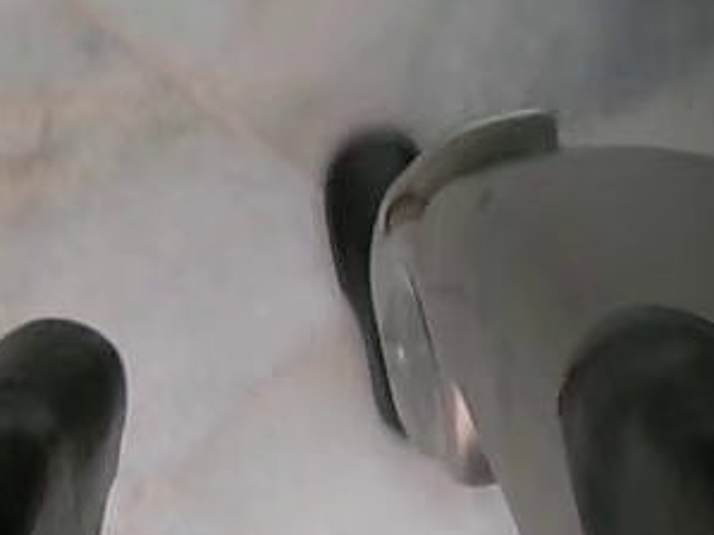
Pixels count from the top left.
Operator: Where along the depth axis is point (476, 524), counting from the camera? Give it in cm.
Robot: 60.0 cm
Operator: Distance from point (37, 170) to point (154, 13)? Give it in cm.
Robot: 11.7 cm
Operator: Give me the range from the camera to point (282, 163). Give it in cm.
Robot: 57.5 cm
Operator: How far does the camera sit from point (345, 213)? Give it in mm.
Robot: 574 mm
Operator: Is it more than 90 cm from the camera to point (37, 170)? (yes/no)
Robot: no
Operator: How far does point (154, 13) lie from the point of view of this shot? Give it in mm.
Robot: 564 mm
